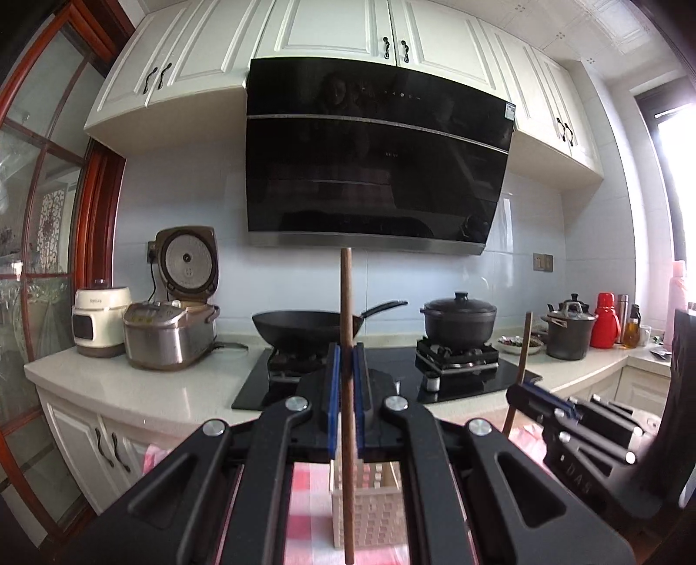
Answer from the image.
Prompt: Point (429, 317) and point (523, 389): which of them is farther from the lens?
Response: point (429, 317)

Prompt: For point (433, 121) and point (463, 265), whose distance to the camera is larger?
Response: point (463, 265)

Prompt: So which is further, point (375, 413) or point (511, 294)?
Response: point (511, 294)

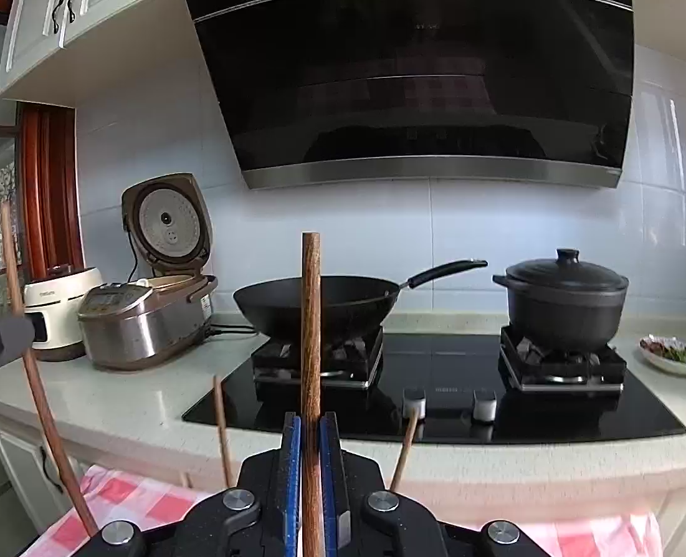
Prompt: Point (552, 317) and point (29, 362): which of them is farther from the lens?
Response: point (552, 317)

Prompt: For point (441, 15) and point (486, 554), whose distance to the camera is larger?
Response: point (441, 15)

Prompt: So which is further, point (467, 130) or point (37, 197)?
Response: point (37, 197)

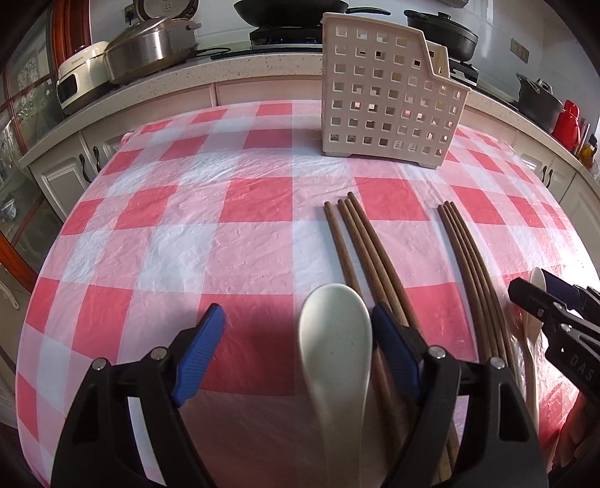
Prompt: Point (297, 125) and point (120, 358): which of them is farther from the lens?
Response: point (297, 125)

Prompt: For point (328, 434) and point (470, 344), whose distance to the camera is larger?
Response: point (470, 344)

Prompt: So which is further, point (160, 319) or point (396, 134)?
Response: point (396, 134)

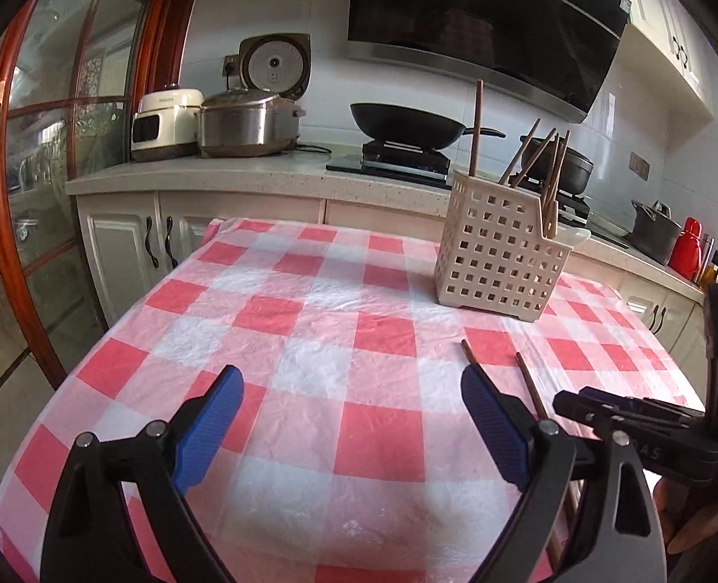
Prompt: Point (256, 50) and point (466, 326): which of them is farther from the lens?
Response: point (256, 50)

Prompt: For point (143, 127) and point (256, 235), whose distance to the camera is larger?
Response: point (143, 127)

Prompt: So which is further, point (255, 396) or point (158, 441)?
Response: point (255, 396)

